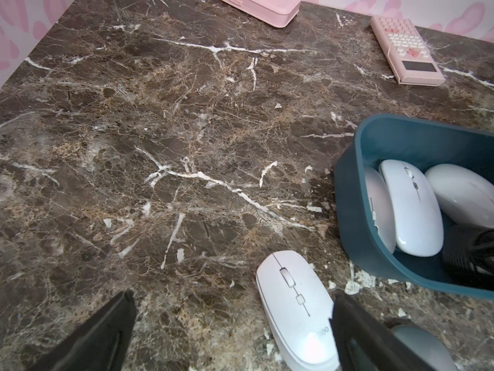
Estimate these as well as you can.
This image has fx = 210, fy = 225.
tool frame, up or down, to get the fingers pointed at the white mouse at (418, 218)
down

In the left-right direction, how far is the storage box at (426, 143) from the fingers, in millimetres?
234 millimetres to the right

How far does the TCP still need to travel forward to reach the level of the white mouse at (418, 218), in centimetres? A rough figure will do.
12 centimetres

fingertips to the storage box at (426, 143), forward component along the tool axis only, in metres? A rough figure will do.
0.18 metres

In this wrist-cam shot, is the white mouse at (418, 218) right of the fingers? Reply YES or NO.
YES

